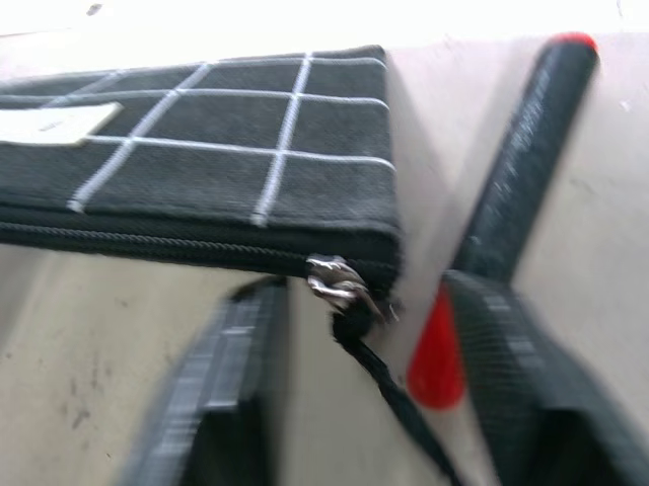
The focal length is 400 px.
Q1. Point to a red marker, then give the depth in cm.
A1. (528, 161), 12.6 cm

